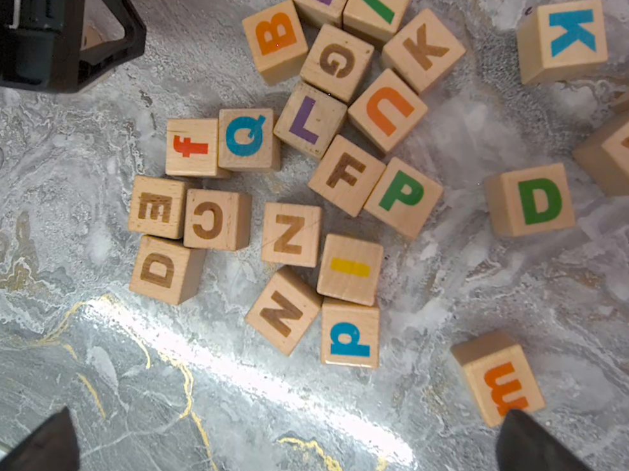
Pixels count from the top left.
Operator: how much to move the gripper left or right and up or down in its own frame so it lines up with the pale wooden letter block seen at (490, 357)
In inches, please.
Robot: right 4.0 inches, down 2.8 inches
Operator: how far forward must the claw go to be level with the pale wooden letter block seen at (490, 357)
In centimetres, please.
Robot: approximately 9.1 centimetres
